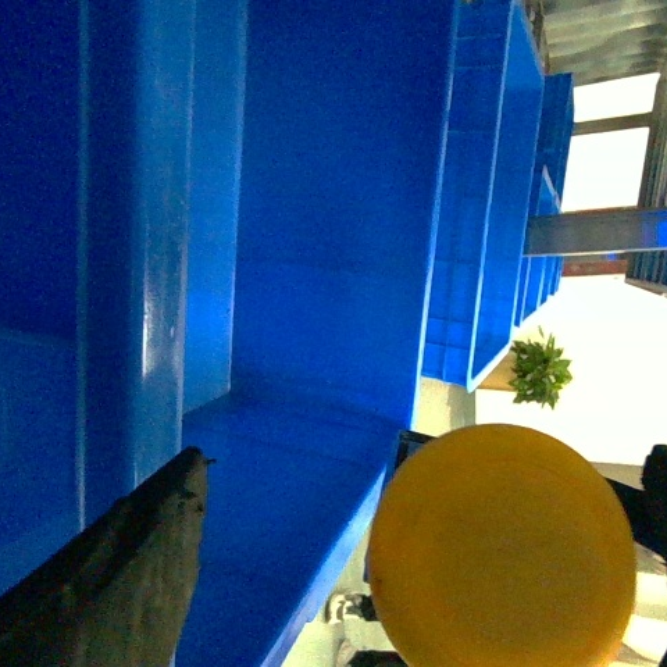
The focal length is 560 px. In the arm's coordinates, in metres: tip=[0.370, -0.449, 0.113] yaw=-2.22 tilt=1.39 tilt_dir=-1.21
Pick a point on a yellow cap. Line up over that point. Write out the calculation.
Yellow cap: pixel (502, 550)
Going straight down, the gripper lands at: (144, 474)
Gap right in the image ≈ 0.008 m
Gap up in the image ≈ -0.015 m
Image right, in the arm's axes = (cos(yaw), sin(yaw)) = (cos(-2.22), sin(-2.22)) = (-0.605, -0.797)
Image up, in the arm's axes = (-sin(yaw), cos(yaw)) = (0.797, -0.605)
Move = gap right × image right + gap up × image up = 0.008 × (-0.605, -0.797) + (-0.015) × (0.797, -0.605) = (-0.017, 0.003) m
New position = tip + move = (0.370, -0.449) + (-0.017, 0.003) = (0.353, -0.446) m
Distance to move = √((-0.017)² + 0.003²) = 0.017 m
Lined up already (within 0.02 m)? 0.017 < 0.02, so yes
